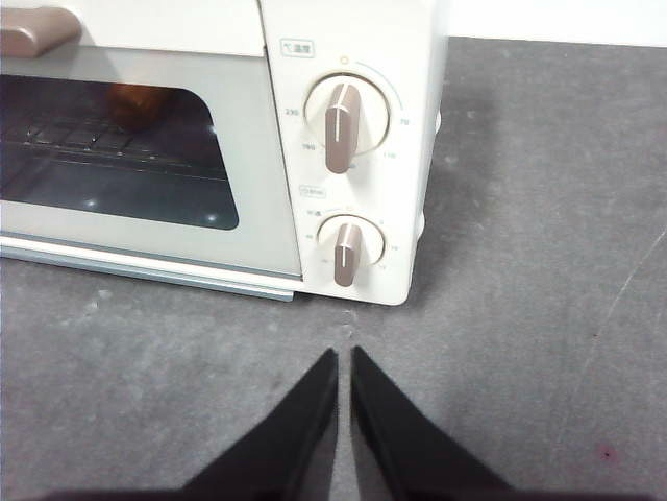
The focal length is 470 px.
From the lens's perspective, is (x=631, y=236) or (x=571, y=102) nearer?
(x=631, y=236)

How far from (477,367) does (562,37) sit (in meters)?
0.489

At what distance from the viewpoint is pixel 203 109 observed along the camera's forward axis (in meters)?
0.215

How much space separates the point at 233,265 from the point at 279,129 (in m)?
0.113

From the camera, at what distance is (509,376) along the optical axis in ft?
0.905

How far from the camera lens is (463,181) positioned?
405mm

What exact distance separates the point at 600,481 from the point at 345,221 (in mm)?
182

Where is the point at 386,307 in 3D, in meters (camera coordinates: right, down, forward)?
(0.030, 0.039, 0.315)

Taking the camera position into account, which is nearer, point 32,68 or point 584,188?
point 32,68

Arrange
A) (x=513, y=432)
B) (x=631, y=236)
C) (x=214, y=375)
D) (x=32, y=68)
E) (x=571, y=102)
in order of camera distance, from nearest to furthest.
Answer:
(x=32, y=68), (x=513, y=432), (x=214, y=375), (x=631, y=236), (x=571, y=102)

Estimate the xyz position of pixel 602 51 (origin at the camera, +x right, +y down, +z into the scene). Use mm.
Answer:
(312, -236, 563)

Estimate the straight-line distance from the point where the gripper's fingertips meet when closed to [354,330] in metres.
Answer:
0.181

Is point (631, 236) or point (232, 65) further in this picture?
point (631, 236)

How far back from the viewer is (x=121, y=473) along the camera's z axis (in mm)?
246

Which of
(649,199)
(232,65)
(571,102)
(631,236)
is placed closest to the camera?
(232,65)

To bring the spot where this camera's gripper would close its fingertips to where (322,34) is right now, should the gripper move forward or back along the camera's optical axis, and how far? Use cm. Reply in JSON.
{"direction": "forward", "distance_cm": 5.1}

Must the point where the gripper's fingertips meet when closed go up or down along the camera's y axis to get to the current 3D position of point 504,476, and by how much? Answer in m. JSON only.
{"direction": "down", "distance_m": 0.085}

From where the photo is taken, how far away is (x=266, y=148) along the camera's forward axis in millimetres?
222

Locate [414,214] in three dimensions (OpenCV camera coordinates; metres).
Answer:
(0.035, -0.017, 0.228)

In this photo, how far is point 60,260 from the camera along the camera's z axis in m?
0.323

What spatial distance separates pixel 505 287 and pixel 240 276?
178mm

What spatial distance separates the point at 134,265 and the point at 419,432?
0.895ft

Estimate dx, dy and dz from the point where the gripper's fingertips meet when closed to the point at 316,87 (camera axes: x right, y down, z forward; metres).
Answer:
(-0.011, -0.095, 0.067)

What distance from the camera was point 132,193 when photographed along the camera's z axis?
0.271m

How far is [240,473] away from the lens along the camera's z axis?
0.068m

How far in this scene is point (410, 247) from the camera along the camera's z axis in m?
0.244

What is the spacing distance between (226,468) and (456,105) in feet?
1.574
